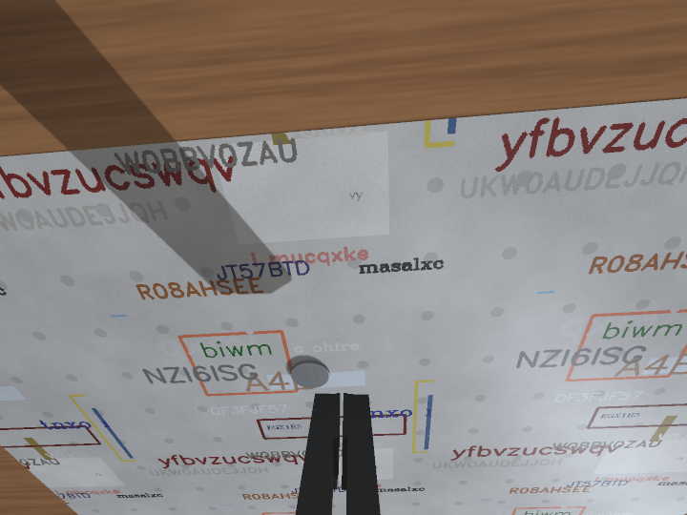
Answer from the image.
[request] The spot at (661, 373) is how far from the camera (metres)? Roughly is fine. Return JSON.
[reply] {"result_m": 0.17}
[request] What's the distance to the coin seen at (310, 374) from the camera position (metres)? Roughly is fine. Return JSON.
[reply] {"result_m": 0.17}
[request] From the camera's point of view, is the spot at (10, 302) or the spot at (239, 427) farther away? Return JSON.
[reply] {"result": "spot at (239, 427)"}
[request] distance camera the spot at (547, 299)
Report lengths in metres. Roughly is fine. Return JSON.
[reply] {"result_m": 0.15}
